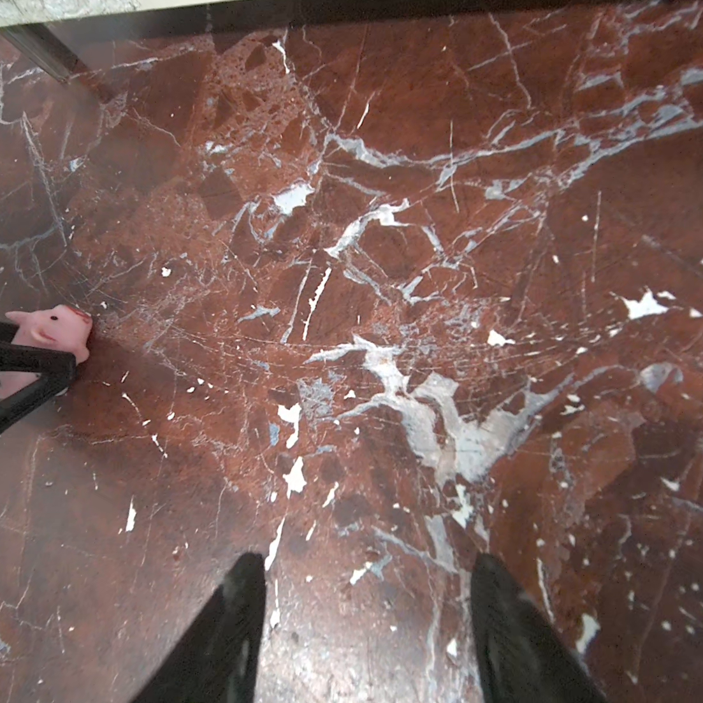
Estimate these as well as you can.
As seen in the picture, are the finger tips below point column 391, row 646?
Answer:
No.
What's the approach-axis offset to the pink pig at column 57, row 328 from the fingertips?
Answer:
5.2 inches.
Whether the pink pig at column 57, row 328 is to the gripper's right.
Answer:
No.
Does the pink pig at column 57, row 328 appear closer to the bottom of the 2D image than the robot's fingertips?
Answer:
No.
